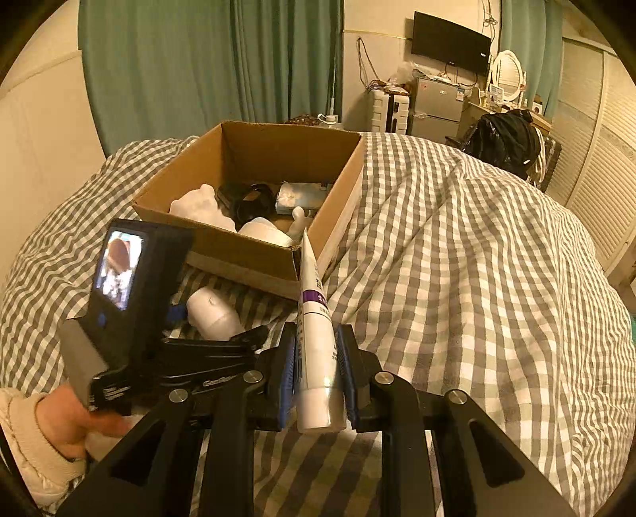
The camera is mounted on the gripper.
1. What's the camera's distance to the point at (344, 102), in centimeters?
Around 181.5 cm.
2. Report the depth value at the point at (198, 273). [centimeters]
Around 28.7 cm.
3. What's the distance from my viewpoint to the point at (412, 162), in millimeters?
It's about 360 mm away.
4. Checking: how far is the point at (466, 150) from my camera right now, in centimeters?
Somewhere near 102.6 cm.
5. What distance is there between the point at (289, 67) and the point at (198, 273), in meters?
They're about 2.258 m apart.
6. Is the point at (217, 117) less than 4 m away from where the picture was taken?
Yes.
